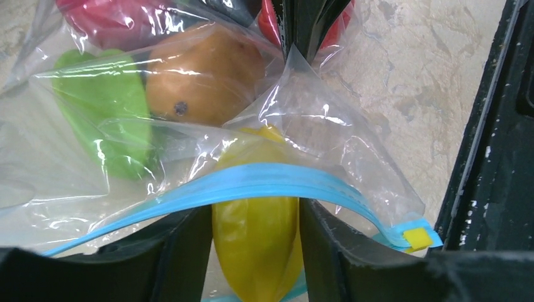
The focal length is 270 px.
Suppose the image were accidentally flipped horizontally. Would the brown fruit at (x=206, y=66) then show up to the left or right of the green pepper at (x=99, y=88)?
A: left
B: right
A
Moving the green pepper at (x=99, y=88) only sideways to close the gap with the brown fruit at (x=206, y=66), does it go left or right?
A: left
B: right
B
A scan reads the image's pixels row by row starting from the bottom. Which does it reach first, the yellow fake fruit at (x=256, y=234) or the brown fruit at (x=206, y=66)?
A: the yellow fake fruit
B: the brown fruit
A
